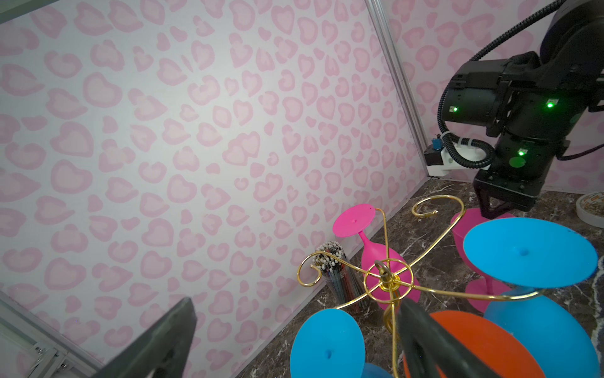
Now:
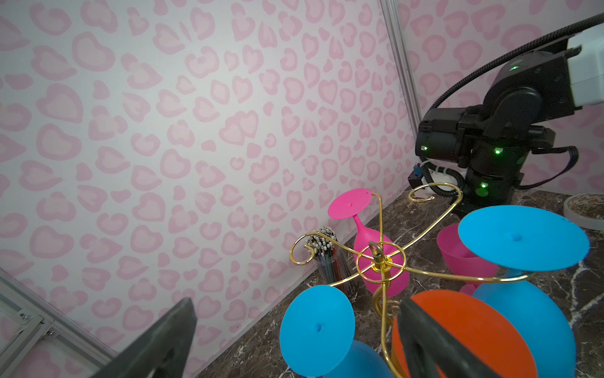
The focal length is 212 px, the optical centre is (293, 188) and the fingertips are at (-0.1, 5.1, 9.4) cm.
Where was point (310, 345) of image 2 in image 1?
[322, 371]
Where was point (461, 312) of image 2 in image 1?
[470, 332]
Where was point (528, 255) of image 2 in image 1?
[535, 271]
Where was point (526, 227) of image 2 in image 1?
[533, 241]
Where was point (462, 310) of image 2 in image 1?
[471, 330]
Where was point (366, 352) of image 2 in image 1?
[379, 376]
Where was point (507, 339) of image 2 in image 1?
[520, 363]
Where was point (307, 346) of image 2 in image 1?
[319, 371]
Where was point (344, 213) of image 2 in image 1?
[349, 230]
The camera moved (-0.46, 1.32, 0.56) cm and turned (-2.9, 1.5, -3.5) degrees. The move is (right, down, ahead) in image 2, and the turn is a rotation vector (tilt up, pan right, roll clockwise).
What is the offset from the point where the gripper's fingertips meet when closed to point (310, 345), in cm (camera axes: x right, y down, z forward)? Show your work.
Match in image 1: (322, 371)
Lens distortion: small, but non-square pixels can throw off triangulation
Depth by eye ≈ 18.6 cm
Right of the camera ≈ 1.5 cm
Down from the camera ≈ 12.9 cm
From the fingertips = (right, down, depth) - fingertips = (1.5, 12.9, 18.6) - (-0.1, 5.1, 9.4) = (1.6, 7.8, 9.2) cm
Would the fingertips close on that exact spot? no
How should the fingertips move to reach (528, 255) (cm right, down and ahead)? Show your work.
Match in image 1: (535, 271)
Lens distortion: small, but non-square pixels can throw off triangulation
Depth by eye ≈ 16.5 cm
Right of the camera ≈ 18.3 cm
Down from the camera ≈ 4.8 cm
From the fingertips = (right, down, depth) - fingertips = (18.3, 4.8, 16.5) - (-0.1, 5.1, 9.4) = (18.4, -0.3, 7.1) cm
Would the fingertips close on that exact spot? no
